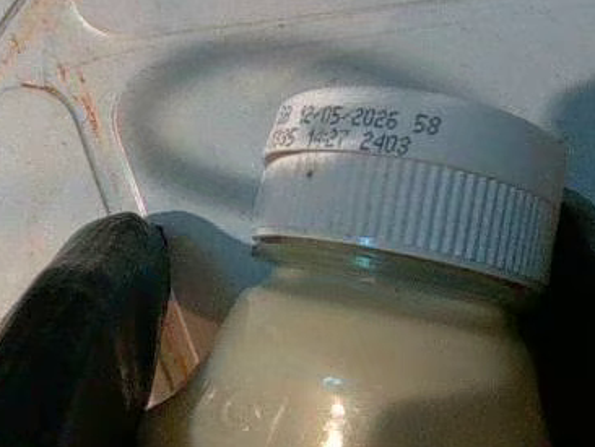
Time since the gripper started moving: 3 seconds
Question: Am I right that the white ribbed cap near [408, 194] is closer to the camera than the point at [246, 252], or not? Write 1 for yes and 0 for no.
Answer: 1

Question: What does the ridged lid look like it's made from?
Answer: It looks like it's made of white plastic.

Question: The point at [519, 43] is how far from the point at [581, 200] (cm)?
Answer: approx. 3.6cm

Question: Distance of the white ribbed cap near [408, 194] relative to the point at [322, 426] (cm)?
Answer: approx. 2.6cm

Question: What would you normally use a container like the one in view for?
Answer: It is normally used for holding and storing a liquid or similar contents.

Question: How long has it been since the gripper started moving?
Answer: 3 seconds

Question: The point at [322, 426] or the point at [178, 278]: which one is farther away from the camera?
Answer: the point at [178, 278]

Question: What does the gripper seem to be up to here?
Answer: Grasping or handling a bottle

